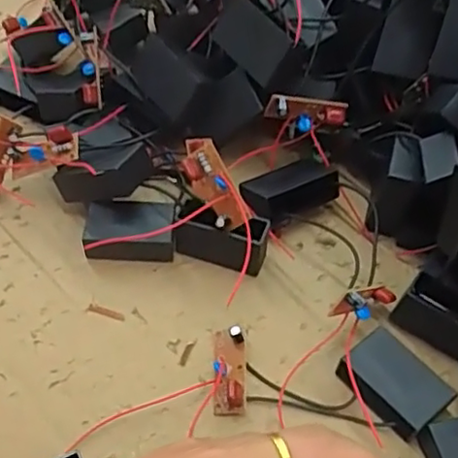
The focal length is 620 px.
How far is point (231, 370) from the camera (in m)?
0.293
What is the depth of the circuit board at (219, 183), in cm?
31.8
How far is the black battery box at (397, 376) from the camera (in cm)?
29.3
